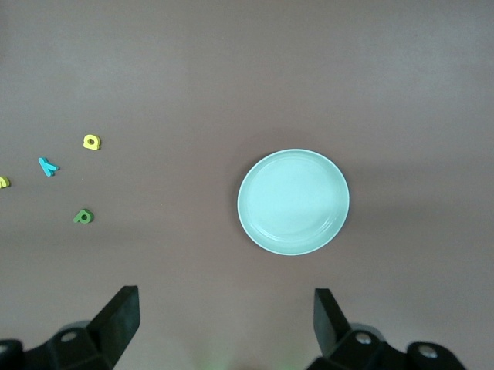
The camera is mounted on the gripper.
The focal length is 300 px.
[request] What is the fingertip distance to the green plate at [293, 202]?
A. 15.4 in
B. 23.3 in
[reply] A. 15.4 in
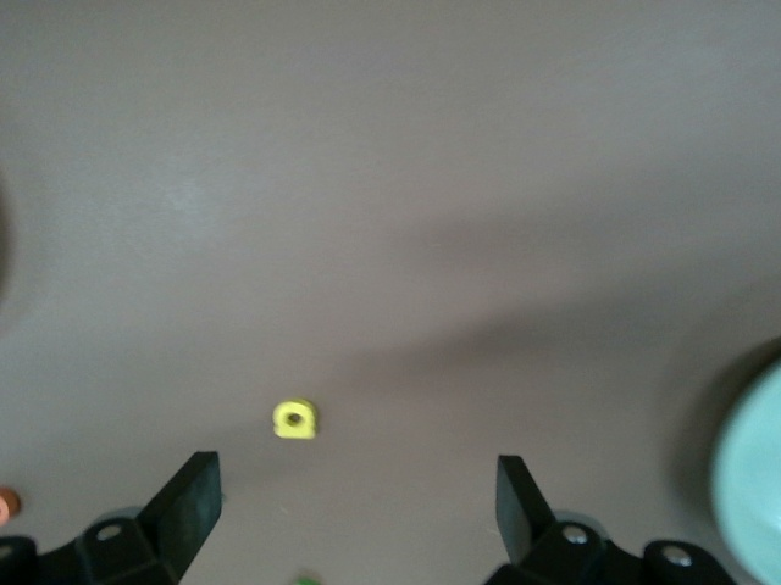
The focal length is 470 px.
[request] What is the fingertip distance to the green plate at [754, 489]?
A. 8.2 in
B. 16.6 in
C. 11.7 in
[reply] C. 11.7 in
